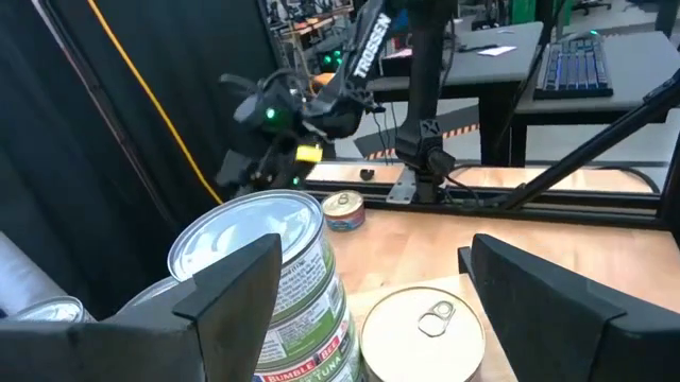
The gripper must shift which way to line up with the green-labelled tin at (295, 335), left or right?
Left
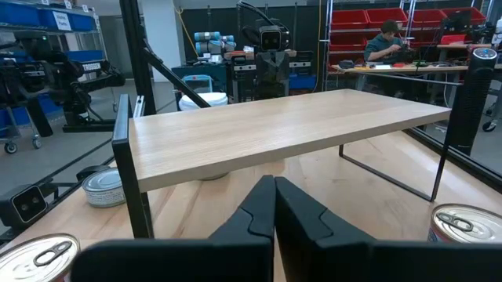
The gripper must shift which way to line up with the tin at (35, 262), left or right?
Left
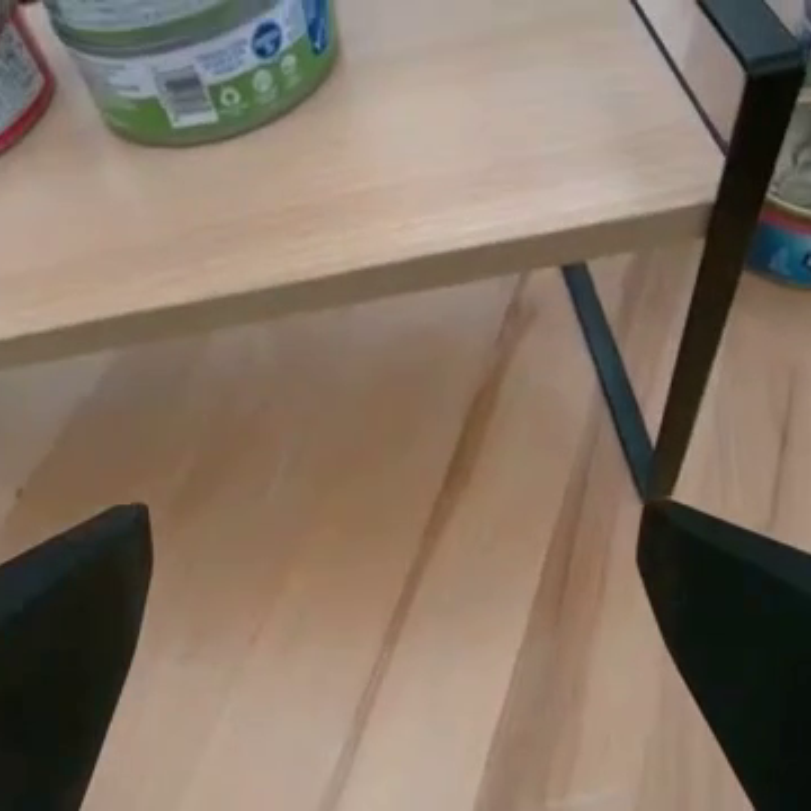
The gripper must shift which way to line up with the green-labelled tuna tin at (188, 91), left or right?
Left
